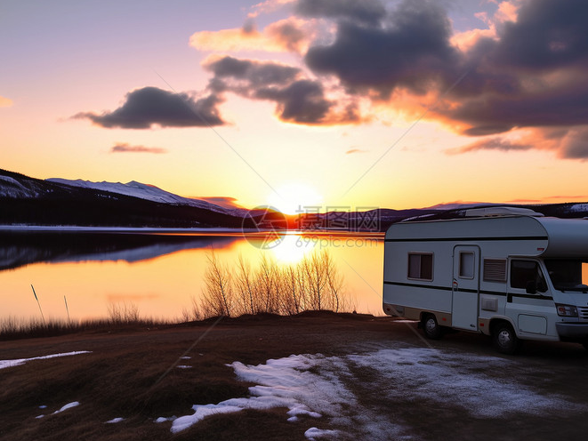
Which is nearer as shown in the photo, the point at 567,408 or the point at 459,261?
the point at 567,408

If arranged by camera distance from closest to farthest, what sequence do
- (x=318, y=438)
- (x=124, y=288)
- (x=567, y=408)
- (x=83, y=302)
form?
(x=318, y=438) → (x=567, y=408) → (x=83, y=302) → (x=124, y=288)

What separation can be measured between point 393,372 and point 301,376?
2.02m

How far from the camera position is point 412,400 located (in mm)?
8431

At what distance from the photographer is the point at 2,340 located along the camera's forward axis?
69.2ft

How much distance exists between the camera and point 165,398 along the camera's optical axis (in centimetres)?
778

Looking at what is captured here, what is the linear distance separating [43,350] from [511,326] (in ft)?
42.0

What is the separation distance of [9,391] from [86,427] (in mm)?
2727

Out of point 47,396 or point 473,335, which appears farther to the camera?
point 473,335

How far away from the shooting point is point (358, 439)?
673 cm

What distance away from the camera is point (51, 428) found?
24.4 feet

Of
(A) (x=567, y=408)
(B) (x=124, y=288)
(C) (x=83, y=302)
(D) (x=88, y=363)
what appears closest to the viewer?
(A) (x=567, y=408)

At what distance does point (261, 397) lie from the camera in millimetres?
8065

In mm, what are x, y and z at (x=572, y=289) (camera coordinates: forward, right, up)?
(11229, 6466, -1605)

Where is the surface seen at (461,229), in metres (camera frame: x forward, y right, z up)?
(13.61, 4.66, -0.27)

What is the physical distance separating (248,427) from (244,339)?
25.1ft

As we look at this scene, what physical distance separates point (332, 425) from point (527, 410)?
3.36 meters

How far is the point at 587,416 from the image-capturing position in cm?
765

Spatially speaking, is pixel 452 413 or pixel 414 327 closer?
pixel 452 413

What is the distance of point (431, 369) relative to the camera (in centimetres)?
1055

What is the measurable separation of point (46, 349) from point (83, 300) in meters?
24.6

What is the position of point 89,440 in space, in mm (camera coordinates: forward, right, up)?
(6783, -2779, -3000)

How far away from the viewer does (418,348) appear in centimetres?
1305
